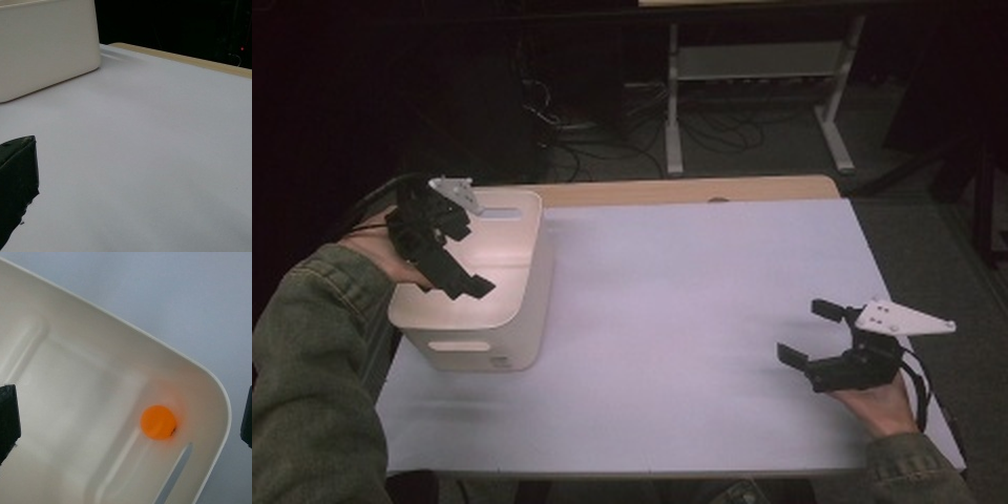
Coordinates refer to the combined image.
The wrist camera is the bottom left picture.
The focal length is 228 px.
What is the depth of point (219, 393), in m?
0.147
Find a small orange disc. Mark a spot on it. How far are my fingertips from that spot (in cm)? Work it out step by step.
Where the fingertips would meet: at (131, 391), depth ≈ 11.2 cm
Small orange disc: at (159, 421), depth ≈ 26.7 cm
Forward = object depth - fingertip depth = 26.7 - 11.2 = 15.5 cm
Right of the fingertips ≈ 4.8 cm
Down from the fingertips ≈ 4.5 cm
Straight-line distance = sqrt(forward^2 + right^2 + down^2) = sqrt(15.5^2 + 4.8^2 + 4.5^2) = 16.8 cm
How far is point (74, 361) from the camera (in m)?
0.305
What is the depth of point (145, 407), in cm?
28.7
